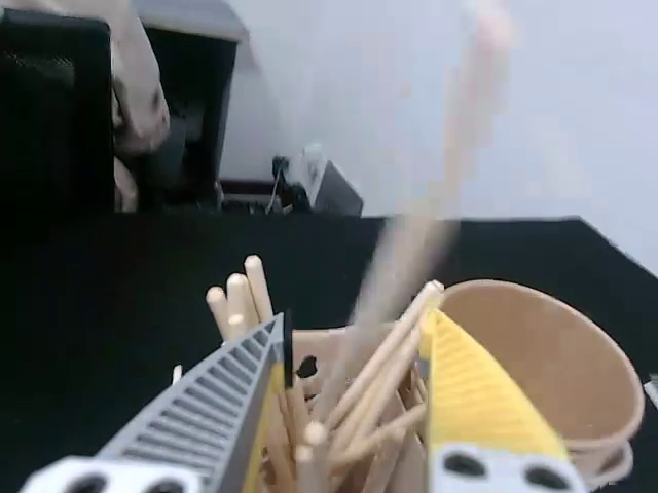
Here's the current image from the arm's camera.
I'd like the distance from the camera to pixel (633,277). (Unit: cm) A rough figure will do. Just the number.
60
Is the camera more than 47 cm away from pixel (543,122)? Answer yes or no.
Yes
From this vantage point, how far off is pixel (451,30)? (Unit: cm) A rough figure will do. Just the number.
90
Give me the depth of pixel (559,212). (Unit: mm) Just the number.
756
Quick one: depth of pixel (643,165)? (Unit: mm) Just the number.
638
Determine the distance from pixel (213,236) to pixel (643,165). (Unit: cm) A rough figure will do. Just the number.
58
